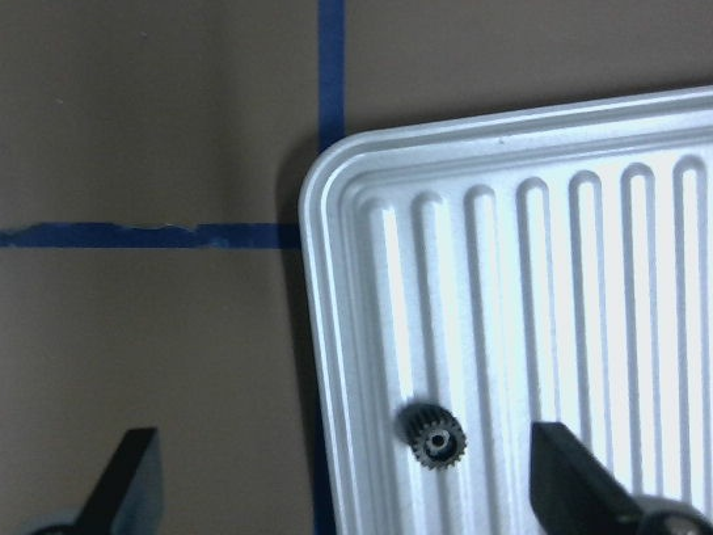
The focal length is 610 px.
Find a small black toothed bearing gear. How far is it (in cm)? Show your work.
Pixel: (434, 433)
Edges: (411, 446), (458, 423)
Size in the image = √((458 - 411)² + (446 - 423)²) = 52 px
Physical size ≈ 2.1 cm
Distance = focal length · physical size / size in the image = 610 · 2.1 / 52 = 24.6 cm
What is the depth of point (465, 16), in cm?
22.9
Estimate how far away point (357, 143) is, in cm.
22.2
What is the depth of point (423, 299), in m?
0.243
